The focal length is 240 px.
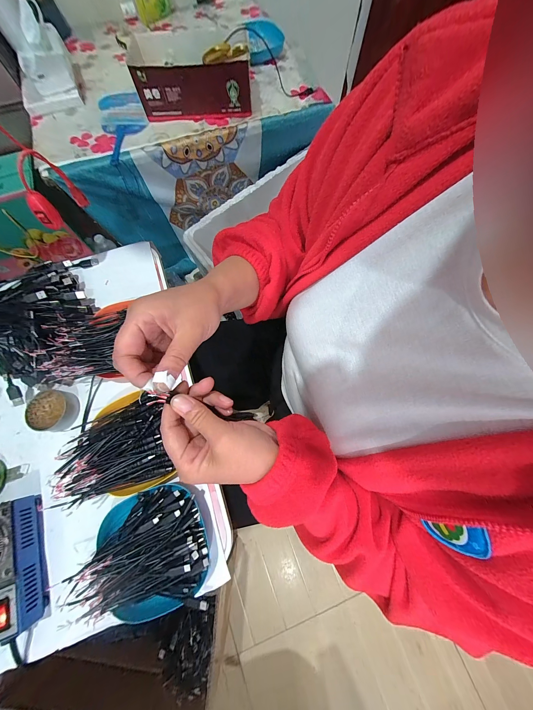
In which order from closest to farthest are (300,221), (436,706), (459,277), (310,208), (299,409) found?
(459,277) < (310,208) < (300,221) < (299,409) < (436,706)

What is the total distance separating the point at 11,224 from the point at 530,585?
43.57 inches

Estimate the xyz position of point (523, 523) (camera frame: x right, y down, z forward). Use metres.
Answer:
(0.144, 0.094, 0.135)

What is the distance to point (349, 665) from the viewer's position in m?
0.663

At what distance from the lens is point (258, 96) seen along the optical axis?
603 millimetres

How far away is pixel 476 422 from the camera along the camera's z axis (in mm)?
158

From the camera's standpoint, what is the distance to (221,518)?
34.4cm

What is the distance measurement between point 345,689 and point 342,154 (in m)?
1.164

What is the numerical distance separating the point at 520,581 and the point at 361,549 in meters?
0.107

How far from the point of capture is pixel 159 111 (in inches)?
22.05

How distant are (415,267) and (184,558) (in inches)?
15.87

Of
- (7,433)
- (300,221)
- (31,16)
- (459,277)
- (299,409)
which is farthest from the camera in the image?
(31,16)

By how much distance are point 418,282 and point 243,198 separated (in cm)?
65.3

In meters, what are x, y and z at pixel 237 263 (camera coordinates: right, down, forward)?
(-0.035, -0.111, 0.292)

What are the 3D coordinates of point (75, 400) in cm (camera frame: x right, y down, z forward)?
(-31.3, 7.4, 39.5)

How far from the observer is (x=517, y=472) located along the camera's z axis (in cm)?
14.0

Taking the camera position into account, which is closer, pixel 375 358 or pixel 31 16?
pixel 375 358

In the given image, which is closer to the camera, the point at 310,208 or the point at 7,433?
the point at 310,208

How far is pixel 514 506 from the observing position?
142 millimetres

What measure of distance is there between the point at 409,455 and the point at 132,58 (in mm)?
825

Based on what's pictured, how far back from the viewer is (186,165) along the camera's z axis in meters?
0.610

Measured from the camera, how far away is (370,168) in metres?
0.193

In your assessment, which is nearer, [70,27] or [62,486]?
[62,486]
